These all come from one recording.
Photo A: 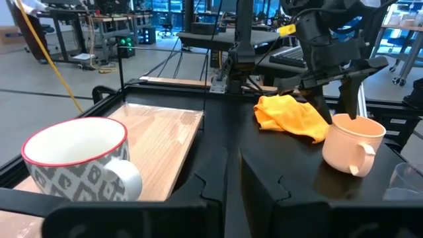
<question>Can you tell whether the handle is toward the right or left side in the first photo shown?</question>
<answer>left</answer>
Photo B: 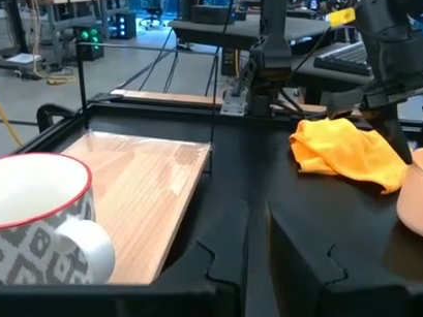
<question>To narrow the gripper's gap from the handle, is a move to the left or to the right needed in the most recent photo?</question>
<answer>left</answer>
